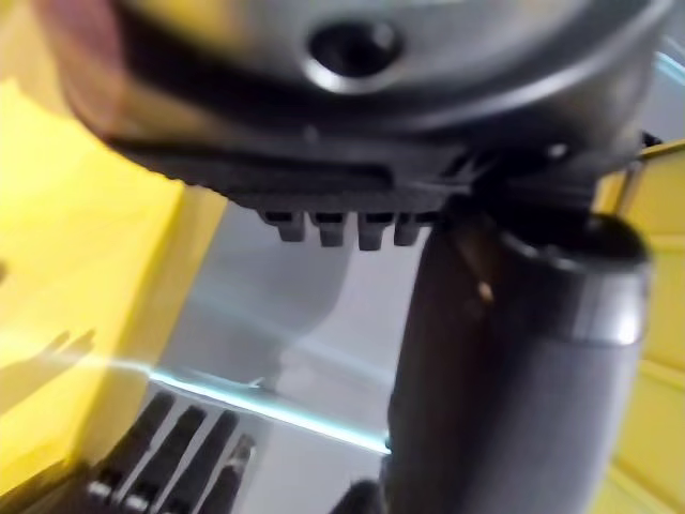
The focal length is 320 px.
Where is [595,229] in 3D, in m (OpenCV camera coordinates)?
(0.037, -0.007, 0.050)

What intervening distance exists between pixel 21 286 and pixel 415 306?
0.235 meters

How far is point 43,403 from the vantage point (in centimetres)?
25.7

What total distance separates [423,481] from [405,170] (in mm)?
60

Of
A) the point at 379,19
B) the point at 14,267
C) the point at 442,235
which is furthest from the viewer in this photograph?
the point at 14,267

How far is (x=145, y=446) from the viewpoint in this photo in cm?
12.4

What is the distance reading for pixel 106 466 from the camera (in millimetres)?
116

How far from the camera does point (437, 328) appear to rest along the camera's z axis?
0.061m

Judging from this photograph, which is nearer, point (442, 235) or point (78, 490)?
point (442, 235)

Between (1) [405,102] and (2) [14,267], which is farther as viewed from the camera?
(2) [14,267]

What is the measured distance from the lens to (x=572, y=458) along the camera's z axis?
0.161 ft

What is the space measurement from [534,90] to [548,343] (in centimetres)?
3.3

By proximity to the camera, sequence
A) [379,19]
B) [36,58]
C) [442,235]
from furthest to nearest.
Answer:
[36,58], [442,235], [379,19]

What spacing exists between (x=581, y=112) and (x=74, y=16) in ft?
0.212

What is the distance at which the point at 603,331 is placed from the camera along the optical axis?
4.4cm

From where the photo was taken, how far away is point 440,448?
0.197 feet

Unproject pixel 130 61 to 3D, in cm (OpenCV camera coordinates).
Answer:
(-2.9, -2.8, 4.1)

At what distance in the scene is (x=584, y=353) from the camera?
0.044 meters

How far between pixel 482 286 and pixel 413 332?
0.023 metres

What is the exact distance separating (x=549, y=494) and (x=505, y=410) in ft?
0.054

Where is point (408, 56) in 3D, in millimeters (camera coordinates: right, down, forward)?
(6, -27, 39)

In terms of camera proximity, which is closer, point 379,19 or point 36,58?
point 379,19

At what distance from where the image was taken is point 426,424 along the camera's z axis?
0.209 feet
